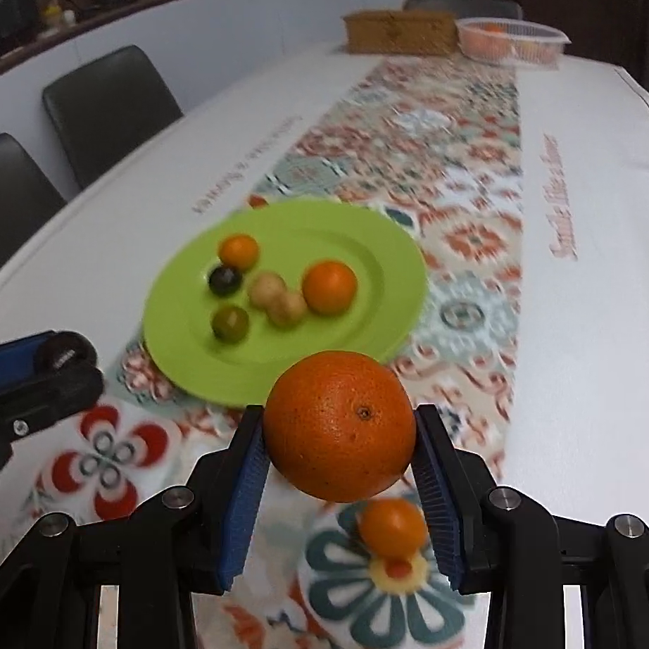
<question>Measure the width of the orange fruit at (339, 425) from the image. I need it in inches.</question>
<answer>About 1.5 inches</answer>
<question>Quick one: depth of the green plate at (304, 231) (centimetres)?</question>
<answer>About 38.2 centimetres</answer>
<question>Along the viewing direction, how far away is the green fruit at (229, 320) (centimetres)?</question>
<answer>About 29.2 centimetres</answer>
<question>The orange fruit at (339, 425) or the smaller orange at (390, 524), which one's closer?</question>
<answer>The orange fruit</answer>
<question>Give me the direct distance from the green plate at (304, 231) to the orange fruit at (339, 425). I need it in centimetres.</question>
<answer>About 29.9 centimetres</answer>
